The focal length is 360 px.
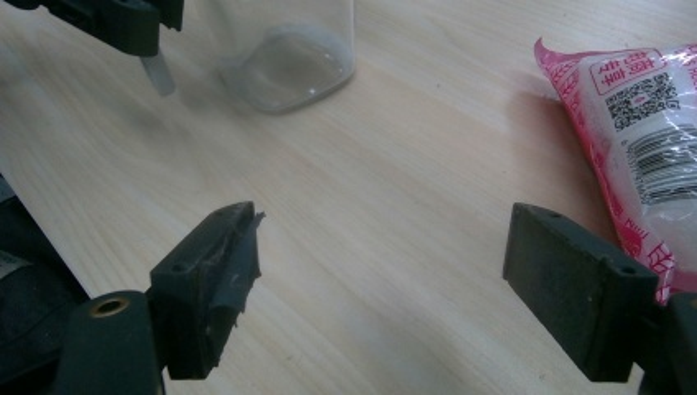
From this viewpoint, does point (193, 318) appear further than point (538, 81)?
No

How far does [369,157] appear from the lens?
185 millimetres

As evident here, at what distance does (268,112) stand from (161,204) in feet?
0.25

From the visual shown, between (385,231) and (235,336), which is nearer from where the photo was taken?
(235,336)

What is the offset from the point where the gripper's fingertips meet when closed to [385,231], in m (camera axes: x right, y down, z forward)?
(0.008, 0.006, 0.049)

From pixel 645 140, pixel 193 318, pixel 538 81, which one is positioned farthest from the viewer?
pixel 538 81

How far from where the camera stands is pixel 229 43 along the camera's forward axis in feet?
0.80

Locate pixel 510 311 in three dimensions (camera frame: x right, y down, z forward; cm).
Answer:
(6.4, 4.4, 14.0)

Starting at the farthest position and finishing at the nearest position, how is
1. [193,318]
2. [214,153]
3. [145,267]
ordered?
[214,153] → [145,267] → [193,318]

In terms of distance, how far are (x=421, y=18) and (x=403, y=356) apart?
0.737 feet

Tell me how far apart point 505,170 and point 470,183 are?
0.066 feet

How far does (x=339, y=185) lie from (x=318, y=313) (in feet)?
0.21

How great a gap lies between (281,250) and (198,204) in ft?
0.16

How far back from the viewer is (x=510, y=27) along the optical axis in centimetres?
24.5

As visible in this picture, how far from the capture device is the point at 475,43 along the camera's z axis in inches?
9.27

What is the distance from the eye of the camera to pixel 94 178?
0.18 meters

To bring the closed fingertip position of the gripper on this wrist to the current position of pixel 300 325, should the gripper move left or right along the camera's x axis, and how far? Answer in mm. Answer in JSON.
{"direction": "left", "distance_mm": 28}

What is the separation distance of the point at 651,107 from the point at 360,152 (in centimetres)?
12.2

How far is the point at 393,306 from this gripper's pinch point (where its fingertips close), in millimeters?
47

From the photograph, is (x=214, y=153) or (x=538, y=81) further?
(x=538, y=81)

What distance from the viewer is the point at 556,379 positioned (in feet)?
0.41

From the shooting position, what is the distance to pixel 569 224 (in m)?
0.08

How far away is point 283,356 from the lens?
13.4cm

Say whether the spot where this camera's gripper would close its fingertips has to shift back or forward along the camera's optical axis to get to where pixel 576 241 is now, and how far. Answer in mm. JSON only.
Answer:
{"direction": "back", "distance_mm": 37}

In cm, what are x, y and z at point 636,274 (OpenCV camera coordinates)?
(5.3, 1.4, 6.4)

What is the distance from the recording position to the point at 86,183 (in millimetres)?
181

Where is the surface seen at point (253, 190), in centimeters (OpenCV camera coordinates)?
(-4.6, -0.4, 17.6)
